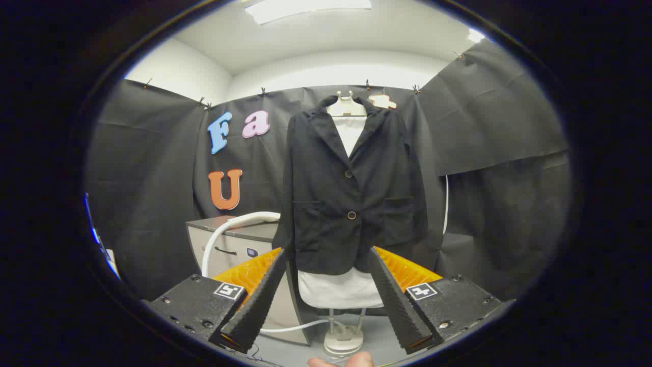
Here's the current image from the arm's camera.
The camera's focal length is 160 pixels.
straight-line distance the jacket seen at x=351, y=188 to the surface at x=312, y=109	353 millimetres.
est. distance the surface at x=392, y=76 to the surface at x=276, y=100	995 millimetres.
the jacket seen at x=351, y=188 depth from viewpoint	434 millimetres.
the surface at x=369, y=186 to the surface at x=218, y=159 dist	1106 millimetres.
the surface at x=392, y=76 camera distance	1018 millimetres.
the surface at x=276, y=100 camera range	1010 millimetres.
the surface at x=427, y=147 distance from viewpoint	890 millimetres.
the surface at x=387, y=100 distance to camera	948 millimetres.
